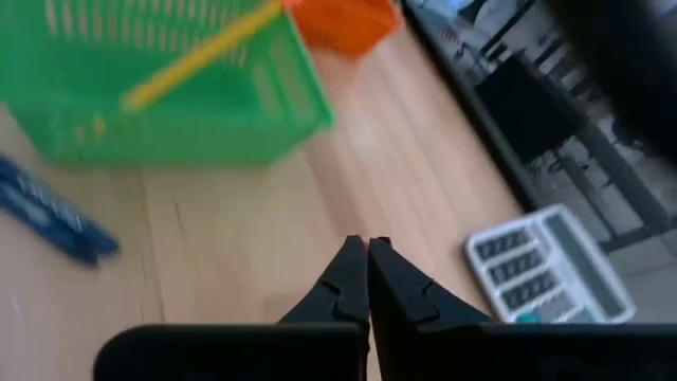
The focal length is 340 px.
The spot at pixel x=176, y=162 is at a depth of 20 centimeters.
The real-world distance between the spot at pixel x=176, y=162 and the spot at pixel x=108, y=97 is approximately 6 centimeters.
The camera sees the spot at pixel x=178, y=214 at a depth of 19 centimeters.
The spot at pixel x=95, y=303 sits 15 centimeters from the camera.
